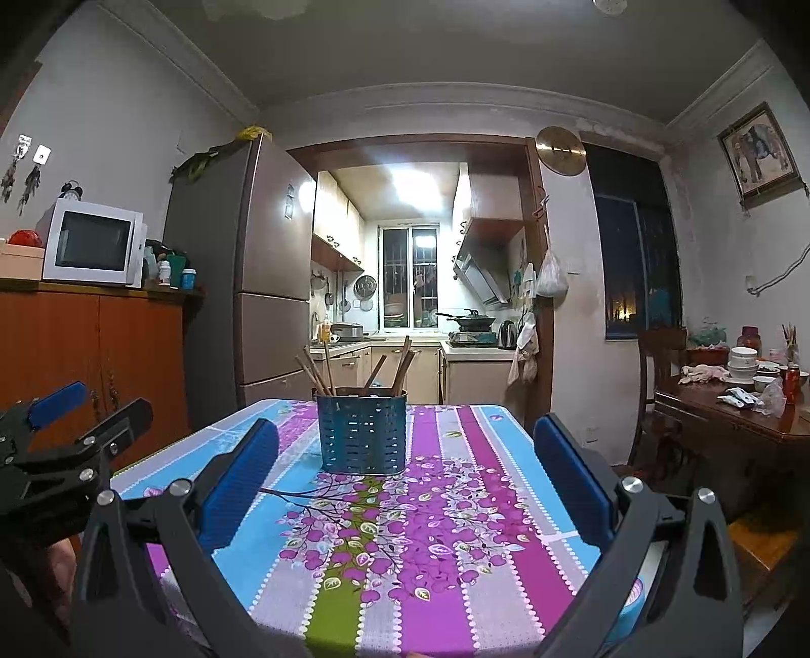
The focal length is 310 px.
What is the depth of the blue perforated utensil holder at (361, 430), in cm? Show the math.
True size ≈ 14.3 cm
Edges: (319, 430), (405, 432)
Size in pixels = √((405 - 319)² + (432 - 430)²) = 86 px
Depth = focal length · true size / size in pixels = 310 · 14.3 / 86 = 51.5 cm
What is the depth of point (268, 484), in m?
0.424
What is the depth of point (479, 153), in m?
1.712
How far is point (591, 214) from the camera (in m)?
1.534
